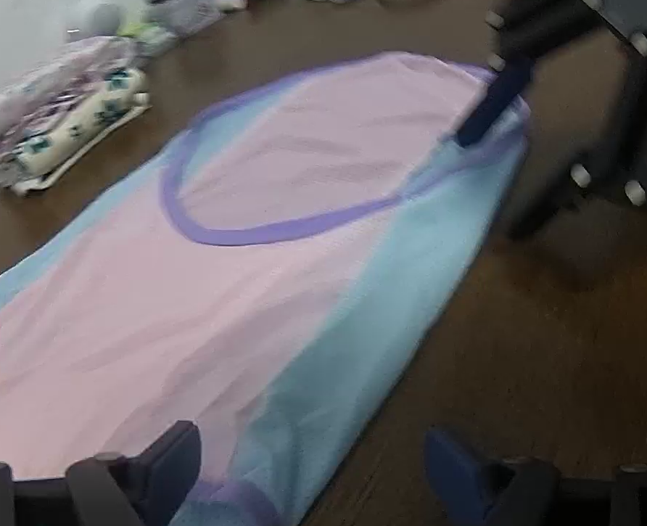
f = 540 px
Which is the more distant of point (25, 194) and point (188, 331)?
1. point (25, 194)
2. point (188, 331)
1
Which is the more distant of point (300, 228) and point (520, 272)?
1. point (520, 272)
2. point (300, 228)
2
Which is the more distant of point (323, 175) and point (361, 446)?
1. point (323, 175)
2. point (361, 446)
1
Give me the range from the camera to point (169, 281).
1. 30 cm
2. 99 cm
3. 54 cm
1
